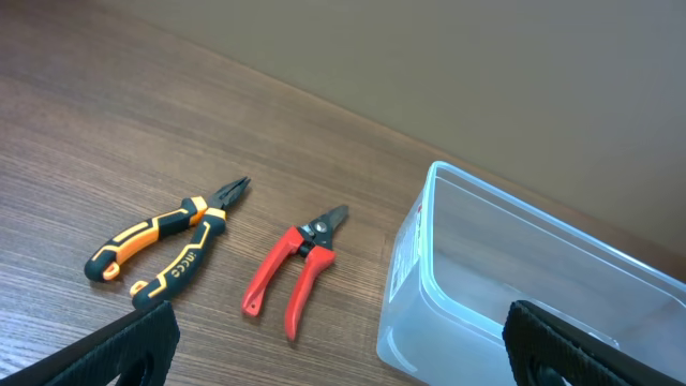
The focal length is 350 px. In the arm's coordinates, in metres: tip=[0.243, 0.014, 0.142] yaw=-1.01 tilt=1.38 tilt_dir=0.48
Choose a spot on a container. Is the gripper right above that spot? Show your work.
Container: pixel (487, 253)
Spot straight below the gripper: below the picture
Offset right in the picture ~ 0.217 m
Offset up in the picture ~ 0.200 m
Picture right, in the arm's axes = (cos(yaw), sin(yaw)) = (cos(-1.01), sin(-1.01)) = (0.532, -0.847)
Picture up, in the arm's axes = (-sin(yaw), cos(yaw)) = (0.847, 0.532)
Move = offset right * picture right + offset up * picture up = 0.217 * (0.532, -0.847) + 0.200 * (0.847, 0.532) = (0.285, -0.077) m
New position = tip + move = (0.243, 0.014) + (0.285, -0.077) = (0.528, -0.063) m
Length of the move = sqrt(0.285**2 + (-0.077)**2) = 0.295 m
Lined up (within 0.02 m)? 0.295 >= 0.02, so no
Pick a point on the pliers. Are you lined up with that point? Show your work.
Pliers: pixel (198, 212)
Spot straight below the gripper: below the picture
Offset right in the picture ~ -0.070 m
Offset up in the picture ~ 0.162 m
Picture right, in the arm's axes = (cos(yaw), sin(yaw)) = (cos(-1.01), sin(-1.01)) = (0.532, -0.847)
Picture up, in the arm's axes = (-sin(yaw), cos(yaw)) = (0.847, 0.532)
Move = offset right * picture right + offset up * picture up = -0.070 * (0.532, -0.847) + 0.162 * (0.847, 0.532) = (0.100, 0.145) m
New position = tip + move = (0.243, 0.014) + (0.100, 0.145) = (0.343, 0.159) m
Length of the move = sqrt(0.100**2 + 0.145**2) = 0.176 m
Lined up (within 0.02 m)? 0.176 >= 0.02, so no
